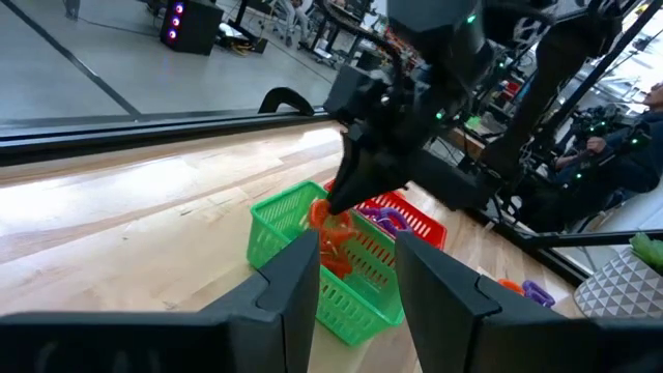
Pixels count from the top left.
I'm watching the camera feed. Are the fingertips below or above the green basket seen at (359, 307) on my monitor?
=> above
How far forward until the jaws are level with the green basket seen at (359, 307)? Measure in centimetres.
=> 10.8 centimetres
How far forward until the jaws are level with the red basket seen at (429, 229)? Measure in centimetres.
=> 29.5 centimetres
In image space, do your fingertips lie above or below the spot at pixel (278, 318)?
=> above
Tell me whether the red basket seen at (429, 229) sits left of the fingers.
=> no
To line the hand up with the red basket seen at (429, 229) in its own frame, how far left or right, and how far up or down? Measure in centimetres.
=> right 11.2 centimetres and down 14.1 centimetres
